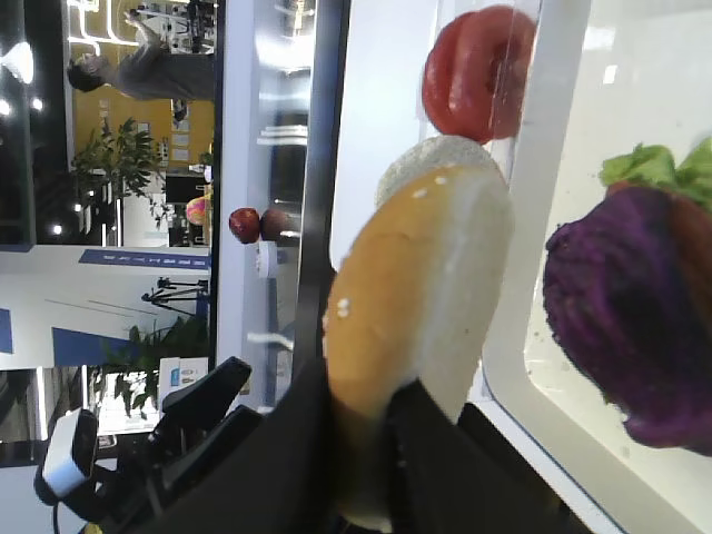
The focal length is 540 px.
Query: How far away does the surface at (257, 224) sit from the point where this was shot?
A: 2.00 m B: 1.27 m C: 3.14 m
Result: B
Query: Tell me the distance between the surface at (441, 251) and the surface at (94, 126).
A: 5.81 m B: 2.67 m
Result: A
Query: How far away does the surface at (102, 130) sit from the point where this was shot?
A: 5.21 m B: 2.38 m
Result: A
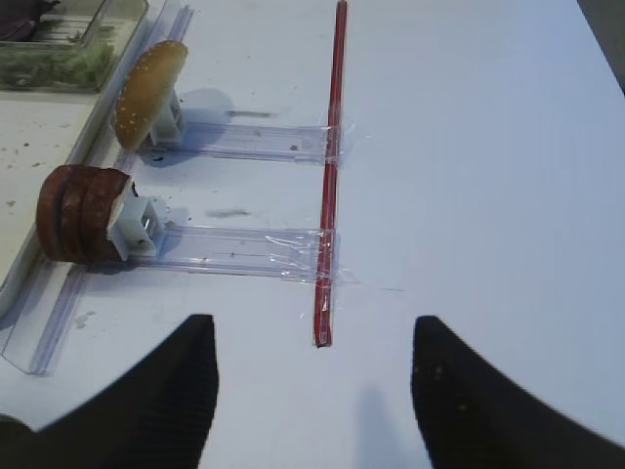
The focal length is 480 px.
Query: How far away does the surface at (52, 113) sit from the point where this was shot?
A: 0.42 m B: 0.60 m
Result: A
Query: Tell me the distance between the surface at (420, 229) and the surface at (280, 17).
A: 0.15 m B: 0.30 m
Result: B
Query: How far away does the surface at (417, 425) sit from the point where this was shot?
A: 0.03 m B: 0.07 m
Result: B
